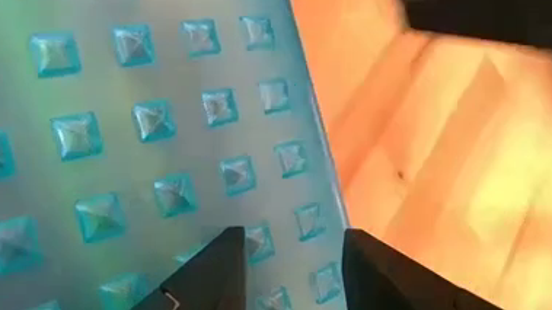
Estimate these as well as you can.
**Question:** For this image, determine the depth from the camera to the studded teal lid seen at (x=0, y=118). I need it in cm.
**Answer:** 8.3cm

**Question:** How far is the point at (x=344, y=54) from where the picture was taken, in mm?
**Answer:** 228mm

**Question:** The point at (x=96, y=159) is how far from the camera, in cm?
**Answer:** 9.4cm

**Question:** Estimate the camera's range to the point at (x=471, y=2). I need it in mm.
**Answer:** 137mm

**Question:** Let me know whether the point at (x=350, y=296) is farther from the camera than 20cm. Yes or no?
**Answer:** no

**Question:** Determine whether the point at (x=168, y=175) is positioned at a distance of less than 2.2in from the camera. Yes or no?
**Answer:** no

